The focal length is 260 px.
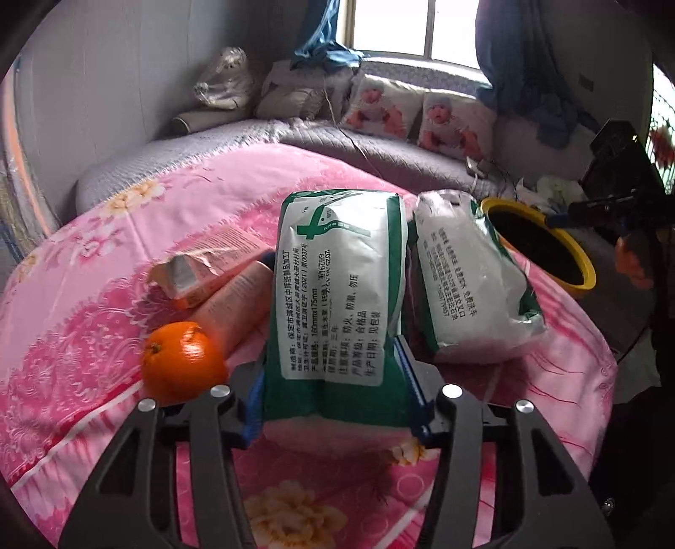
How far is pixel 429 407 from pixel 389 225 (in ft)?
0.25

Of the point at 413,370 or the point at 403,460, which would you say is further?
the point at 403,460

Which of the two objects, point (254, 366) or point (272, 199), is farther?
point (272, 199)

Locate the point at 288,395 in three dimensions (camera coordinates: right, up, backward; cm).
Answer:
(-1.8, -4.4, -8.6)

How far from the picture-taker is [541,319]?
0.446 feet

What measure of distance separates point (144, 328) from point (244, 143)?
1.06m

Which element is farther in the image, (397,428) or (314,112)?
(314,112)

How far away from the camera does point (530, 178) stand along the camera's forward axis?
39.53 inches

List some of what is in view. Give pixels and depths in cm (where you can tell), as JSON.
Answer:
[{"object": "pink table cloth", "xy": [85, 338]}, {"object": "grey sofa", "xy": [253, 139]}, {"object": "opened small carton", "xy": [203, 266], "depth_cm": 18.3}, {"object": "peach tube", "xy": [236, 304], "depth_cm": 17.5}]

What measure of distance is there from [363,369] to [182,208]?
32.8 centimetres

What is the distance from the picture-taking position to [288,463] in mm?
109

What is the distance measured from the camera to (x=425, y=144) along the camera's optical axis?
109.5 centimetres

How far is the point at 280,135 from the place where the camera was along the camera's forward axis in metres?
1.11

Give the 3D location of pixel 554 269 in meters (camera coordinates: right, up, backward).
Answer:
(0.465, 0.011, -0.412)

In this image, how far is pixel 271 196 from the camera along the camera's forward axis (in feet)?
1.03

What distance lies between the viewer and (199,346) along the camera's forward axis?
0.14 metres

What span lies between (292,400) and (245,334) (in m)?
0.10

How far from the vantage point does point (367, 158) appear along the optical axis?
0.91 m
